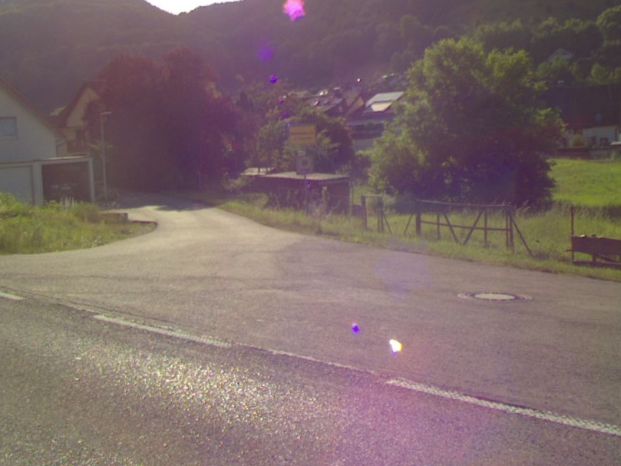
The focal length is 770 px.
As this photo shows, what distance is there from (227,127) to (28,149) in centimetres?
1317

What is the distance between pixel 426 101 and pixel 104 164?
2900 cm

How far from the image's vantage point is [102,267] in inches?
433

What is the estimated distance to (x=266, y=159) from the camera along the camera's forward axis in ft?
190

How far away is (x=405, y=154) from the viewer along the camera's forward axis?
38041 millimetres

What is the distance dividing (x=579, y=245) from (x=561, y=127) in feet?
77.9

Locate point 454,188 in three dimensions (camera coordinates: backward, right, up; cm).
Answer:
(-3921, 735, 222)

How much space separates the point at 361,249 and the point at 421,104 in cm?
2752

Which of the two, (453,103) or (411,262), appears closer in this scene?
(411,262)

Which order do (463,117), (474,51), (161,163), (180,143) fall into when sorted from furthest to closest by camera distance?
(161,163)
(180,143)
(474,51)
(463,117)

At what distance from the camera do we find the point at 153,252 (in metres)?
14.1

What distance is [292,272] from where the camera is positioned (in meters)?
11.0

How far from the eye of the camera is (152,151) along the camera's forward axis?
5052 cm

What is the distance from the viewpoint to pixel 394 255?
1411 cm

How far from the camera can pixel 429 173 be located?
38412 millimetres

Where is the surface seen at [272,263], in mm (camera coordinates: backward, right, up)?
(-12249, -607, -462)

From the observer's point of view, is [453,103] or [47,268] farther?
[453,103]

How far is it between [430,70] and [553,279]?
30.3 metres

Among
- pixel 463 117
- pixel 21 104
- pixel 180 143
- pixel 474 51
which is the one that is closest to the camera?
pixel 463 117

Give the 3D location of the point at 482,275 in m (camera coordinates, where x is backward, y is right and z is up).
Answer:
(-11.17, 2.46, -0.58)

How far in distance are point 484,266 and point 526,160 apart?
29731 mm

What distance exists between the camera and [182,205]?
39.5 metres

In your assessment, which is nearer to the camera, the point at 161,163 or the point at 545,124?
the point at 545,124
